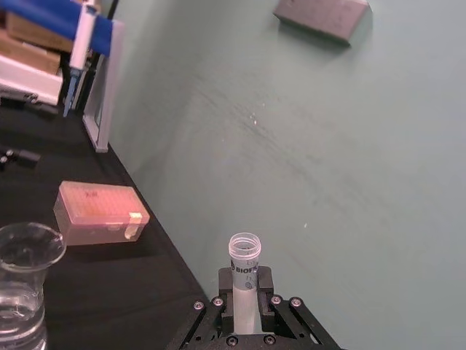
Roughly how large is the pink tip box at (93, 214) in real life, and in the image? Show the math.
Actual size ≈ 13.6 cm
Opposite edges: (54, 211), (148, 220)
Size in pixels = √((148 − 54)² + (220 − 211)²) = 94 px
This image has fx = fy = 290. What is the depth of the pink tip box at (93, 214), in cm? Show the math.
Depth = focal length × actual size ÷ size in pixels = 290 × 13.6 ÷ 94 = 42.0 cm
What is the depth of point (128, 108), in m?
1.351
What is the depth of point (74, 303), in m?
0.337
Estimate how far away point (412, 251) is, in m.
0.575
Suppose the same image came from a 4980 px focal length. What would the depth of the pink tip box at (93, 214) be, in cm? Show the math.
Depth = focal length × actual size ÷ size in pixels = 4980 × 13.6 ÷ 94 = 720.5 cm
